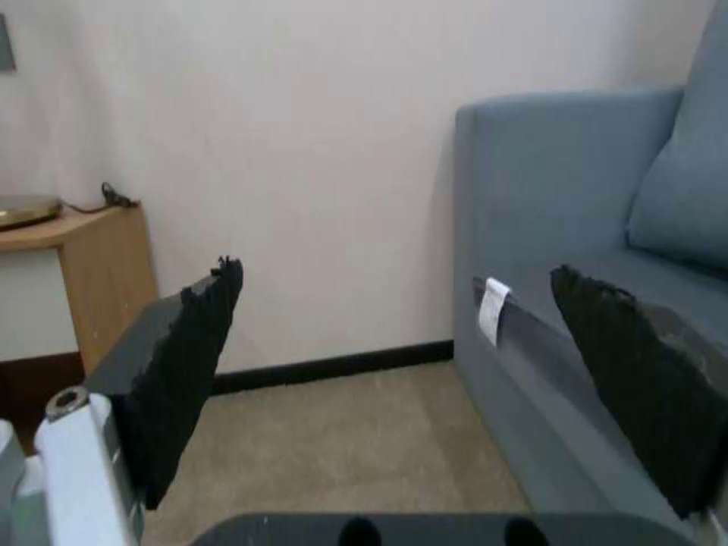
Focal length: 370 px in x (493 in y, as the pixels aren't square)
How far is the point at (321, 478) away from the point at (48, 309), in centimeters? 56.0 centimeters
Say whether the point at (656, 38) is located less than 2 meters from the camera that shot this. yes
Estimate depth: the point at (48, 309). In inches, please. 24.9 inches
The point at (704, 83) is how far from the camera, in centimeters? 79.9 centimeters
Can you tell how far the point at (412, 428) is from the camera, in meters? 0.912 meters
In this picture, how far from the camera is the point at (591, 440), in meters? 0.492 meters
